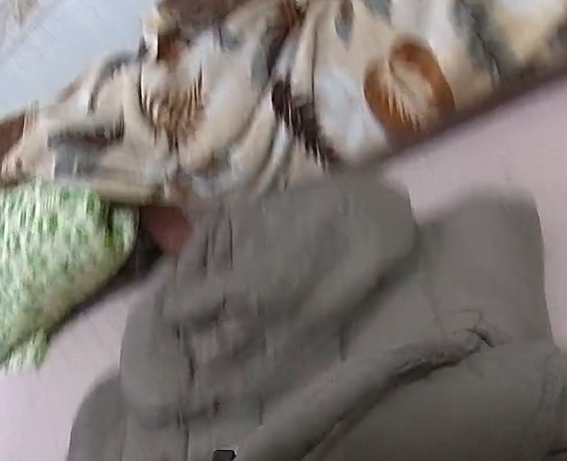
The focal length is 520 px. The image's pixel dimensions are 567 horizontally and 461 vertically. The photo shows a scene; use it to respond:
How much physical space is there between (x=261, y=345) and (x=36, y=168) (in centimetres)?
57.9

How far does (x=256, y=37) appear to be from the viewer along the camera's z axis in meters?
0.71

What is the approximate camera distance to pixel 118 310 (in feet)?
2.67

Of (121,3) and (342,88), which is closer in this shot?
(342,88)

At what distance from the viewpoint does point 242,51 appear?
28.30 inches

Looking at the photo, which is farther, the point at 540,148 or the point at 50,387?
the point at 50,387

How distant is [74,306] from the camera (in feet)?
3.16

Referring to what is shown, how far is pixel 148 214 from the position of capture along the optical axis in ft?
2.71

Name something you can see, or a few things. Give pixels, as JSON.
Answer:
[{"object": "jacket", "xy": [360, 390]}]

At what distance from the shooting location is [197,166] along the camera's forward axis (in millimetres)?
726

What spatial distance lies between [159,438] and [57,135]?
560 mm

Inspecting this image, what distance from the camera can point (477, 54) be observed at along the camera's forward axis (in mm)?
571

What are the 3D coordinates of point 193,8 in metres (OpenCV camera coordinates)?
(-0.139, -0.363, 0.784)

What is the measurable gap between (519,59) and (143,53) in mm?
612

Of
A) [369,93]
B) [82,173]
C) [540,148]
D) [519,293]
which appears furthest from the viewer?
[82,173]

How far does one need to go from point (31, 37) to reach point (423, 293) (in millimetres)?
970

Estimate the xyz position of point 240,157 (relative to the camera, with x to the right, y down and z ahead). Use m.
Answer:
(-0.059, -0.101, 0.713)

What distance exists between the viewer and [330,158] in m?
0.70
